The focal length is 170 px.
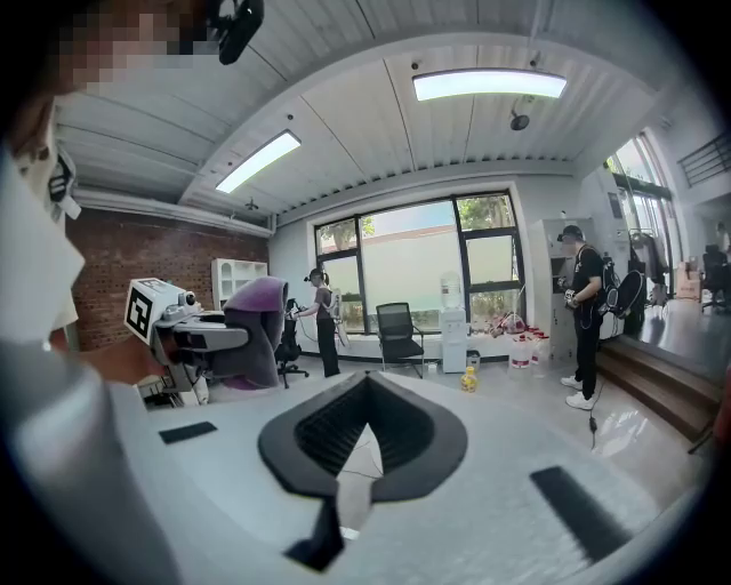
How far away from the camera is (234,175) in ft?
4.456

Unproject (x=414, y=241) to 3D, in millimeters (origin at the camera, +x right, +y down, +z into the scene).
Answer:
(787, -772, 2821)

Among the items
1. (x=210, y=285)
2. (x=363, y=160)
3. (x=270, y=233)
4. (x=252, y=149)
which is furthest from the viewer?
(x=270, y=233)

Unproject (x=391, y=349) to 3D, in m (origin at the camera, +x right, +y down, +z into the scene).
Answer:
(0.295, 0.791, 2.089)

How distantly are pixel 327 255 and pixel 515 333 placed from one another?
11.460ft

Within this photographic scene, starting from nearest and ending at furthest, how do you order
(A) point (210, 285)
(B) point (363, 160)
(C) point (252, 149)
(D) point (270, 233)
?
(C) point (252, 149), (B) point (363, 160), (A) point (210, 285), (D) point (270, 233)

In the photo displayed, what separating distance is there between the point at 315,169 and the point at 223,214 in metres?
2.182

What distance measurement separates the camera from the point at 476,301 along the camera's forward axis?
245.4cm

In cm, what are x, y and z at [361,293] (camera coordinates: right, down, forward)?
(-11.9, 11.6, 313.6)

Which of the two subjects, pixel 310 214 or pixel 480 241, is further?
pixel 310 214

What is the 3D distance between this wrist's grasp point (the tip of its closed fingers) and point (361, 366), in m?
2.830

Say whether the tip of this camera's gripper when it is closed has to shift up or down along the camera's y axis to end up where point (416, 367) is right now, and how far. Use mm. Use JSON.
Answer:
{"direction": "down", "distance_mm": 1165}

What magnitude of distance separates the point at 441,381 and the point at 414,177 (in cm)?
290.5

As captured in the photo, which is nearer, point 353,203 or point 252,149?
point 252,149

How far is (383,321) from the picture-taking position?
2419 mm

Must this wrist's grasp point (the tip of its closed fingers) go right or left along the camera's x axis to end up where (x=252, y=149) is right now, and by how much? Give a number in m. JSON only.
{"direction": "left", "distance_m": 1.301}

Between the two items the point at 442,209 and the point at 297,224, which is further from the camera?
the point at 297,224

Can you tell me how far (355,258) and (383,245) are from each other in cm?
57.5

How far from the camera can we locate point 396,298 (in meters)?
2.959

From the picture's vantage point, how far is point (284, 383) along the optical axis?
6.816ft

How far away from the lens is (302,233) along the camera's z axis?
3.207 meters

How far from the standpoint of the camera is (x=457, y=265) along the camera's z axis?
101.33 inches

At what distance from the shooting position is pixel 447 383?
6.069ft

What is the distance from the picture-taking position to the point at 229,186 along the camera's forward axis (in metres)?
1.503

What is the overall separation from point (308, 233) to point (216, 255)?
1.778 m

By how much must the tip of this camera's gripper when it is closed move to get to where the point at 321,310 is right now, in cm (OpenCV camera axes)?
(-57.1, 23.9, 197.2)

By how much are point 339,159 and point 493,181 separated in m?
2.259
